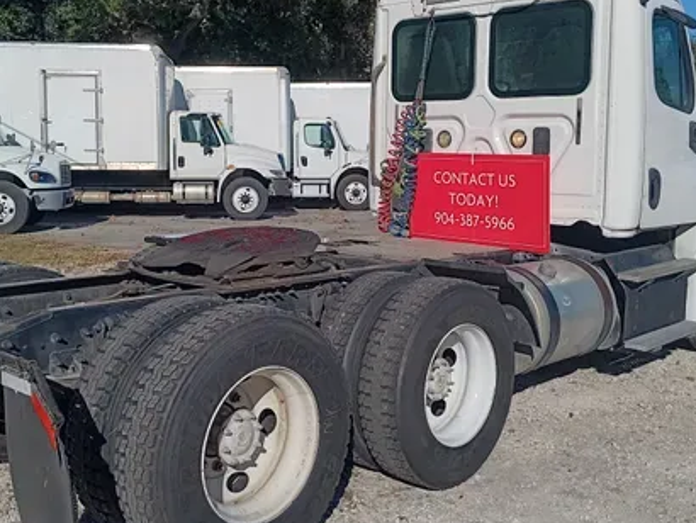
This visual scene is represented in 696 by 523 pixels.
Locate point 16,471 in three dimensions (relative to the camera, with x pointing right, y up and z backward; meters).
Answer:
(-1.13, -0.71, -3.35)

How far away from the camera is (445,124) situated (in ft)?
22.3

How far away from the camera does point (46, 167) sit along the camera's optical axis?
17071mm

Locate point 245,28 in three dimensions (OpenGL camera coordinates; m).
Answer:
(-2.87, 6.52, -26.96)

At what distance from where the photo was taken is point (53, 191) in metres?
17.1

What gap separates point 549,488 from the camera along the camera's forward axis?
4.80 m

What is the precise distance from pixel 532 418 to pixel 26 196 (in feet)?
42.3

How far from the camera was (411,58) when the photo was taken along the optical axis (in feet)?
22.8

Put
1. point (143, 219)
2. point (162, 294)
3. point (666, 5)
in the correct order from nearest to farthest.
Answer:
point (162, 294) < point (666, 5) < point (143, 219)

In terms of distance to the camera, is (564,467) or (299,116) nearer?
(564,467)

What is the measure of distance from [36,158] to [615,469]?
1401 cm

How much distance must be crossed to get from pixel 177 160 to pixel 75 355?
657 inches

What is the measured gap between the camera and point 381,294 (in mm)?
4626

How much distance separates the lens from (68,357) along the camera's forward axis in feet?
13.1

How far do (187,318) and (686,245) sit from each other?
461cm

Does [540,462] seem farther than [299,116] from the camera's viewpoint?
No

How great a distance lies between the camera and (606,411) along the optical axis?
6.10 meters

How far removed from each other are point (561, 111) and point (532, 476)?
2.47 metres

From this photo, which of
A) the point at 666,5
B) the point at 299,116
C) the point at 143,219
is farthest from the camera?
the point at 299,116

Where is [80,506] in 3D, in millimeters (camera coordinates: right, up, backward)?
(-1199, -1097, -4423)

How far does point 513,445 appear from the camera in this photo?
5.42 metres

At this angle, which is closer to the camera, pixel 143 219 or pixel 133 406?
pixel 133 406

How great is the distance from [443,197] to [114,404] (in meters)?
3.45
